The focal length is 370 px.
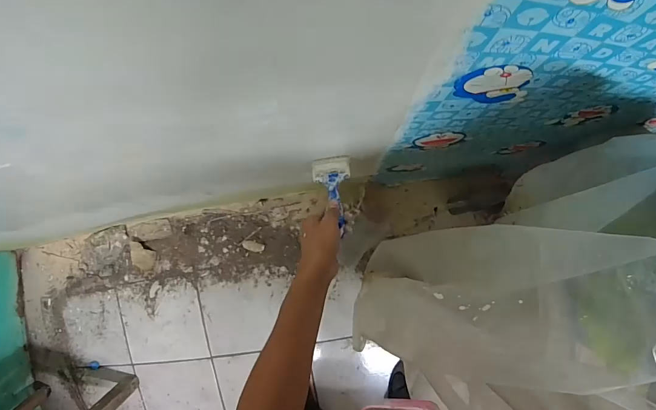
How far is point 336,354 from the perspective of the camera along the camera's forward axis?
3.572 ft

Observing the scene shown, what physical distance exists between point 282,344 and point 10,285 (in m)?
1.296

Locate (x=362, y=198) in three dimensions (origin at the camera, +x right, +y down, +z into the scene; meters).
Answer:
(0.095, -0.019, 1.049)

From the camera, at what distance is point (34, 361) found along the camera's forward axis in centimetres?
104.9

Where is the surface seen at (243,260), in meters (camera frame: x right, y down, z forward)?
(-0.252, 0.163, 1.083)

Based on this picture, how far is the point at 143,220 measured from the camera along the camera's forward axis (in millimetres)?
1079

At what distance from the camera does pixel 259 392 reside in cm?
40.8

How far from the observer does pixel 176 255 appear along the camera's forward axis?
3.552 ft

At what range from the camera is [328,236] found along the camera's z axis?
20.51 inches

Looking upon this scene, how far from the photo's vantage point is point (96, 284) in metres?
1.087

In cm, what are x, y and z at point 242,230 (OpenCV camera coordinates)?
(-25.4, 7.3, 109.2)

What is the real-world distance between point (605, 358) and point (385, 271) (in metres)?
0.631

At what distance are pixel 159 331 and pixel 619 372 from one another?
1197 millimetres

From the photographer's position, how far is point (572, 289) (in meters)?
0.231

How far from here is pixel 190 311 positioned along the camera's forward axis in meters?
1.067
